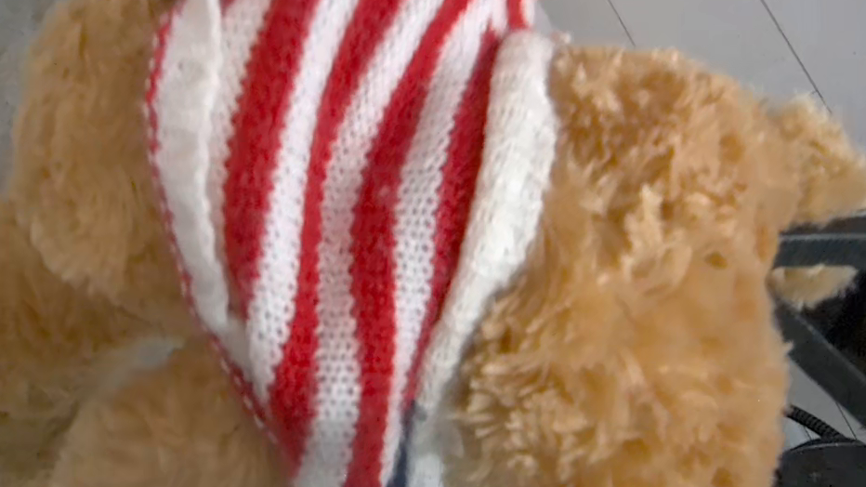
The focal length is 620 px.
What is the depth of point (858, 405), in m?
0.182
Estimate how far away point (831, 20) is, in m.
0.597
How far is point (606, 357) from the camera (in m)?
0.121
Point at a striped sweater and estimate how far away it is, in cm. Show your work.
Position in the image: (337, 182)
Endpoints: (173, 252), (504, 287)
Span in pixels = sqrt((504 - 173)^2 + (287 - 252)^2) = 333 px
True span: about 6.2 cm
Distance = focal length * true span / span in pixels = 620 * 6.2 / 333 = 11.5 cm
